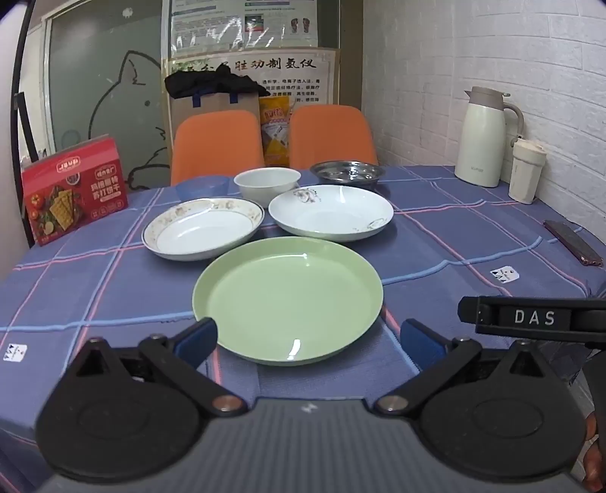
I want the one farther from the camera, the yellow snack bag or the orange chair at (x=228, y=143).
yellow snack bag
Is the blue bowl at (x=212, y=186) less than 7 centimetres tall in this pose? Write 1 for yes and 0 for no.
1
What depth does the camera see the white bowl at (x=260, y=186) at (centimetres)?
50.3
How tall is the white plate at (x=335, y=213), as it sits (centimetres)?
2.8
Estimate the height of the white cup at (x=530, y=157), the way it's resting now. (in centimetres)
13.4
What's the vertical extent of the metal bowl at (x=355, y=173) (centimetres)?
4.1
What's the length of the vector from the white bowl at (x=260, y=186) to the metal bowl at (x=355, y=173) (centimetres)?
18.8
